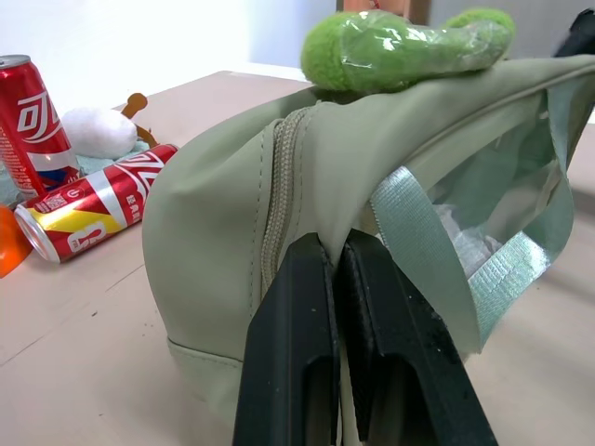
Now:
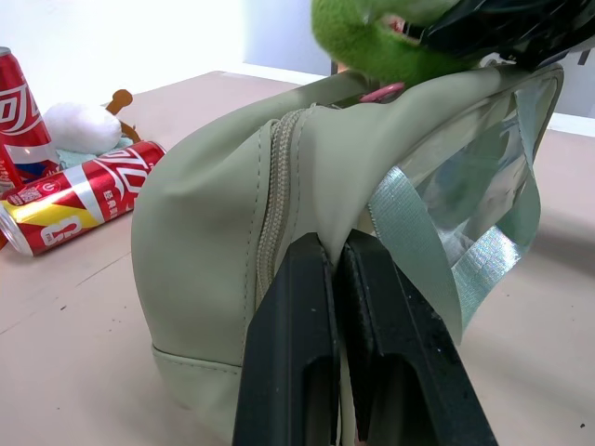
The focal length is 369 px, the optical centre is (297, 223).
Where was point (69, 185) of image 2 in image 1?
[93, 191]
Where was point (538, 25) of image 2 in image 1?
moved
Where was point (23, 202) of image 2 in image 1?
[50, 209]
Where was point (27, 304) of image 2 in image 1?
[58, 310]
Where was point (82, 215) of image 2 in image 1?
[106, 220]
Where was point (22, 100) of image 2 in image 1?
[43, 108]
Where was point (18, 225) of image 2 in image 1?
[45, 232]
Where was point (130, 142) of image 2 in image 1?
[146, 146]
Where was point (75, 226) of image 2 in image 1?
[100, 231]
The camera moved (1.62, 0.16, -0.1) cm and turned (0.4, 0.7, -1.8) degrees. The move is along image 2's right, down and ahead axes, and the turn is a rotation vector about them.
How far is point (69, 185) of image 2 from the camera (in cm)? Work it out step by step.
Match in image 1: (93, 191)
Lens distortion: small
Without the rotation = (93, 191) rotated by (-0.4, -0.7, 1.8) degrees = (88, 187)
Shift in x = 88 − 69 = 19 px
Pixels from centre = 88 − 297 = -209 px
Depth = (focal length × move right − pixels from centre × move ahead) / shift = (369 × 1.62 − (-209) × (-0.1)) / 19 = (597.78 − 20.9) / 19 = 576.88 / 19 = 30.4 cm
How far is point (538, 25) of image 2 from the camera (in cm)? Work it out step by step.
Match in image 1: it moved, so can't triangulate
Depth by eye ≈ 14.6 cm
